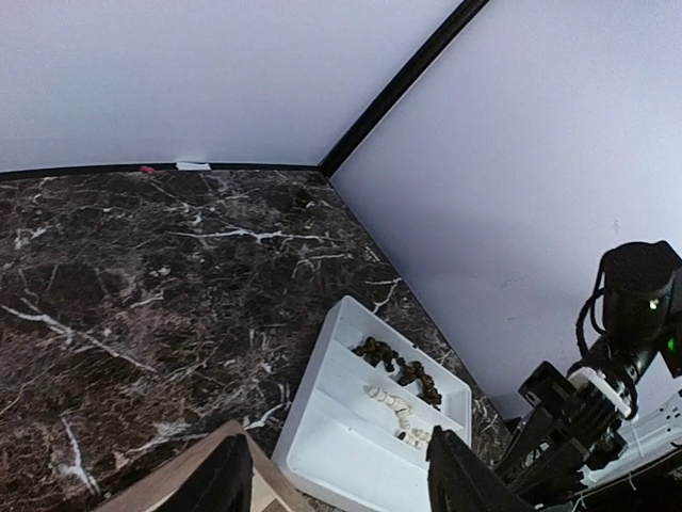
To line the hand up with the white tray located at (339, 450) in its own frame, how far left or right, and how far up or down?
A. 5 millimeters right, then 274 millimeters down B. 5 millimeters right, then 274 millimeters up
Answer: A. 5 millimeters right, then 274 millimeters down
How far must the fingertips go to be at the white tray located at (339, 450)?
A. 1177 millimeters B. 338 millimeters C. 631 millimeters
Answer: B. 338 millimeters
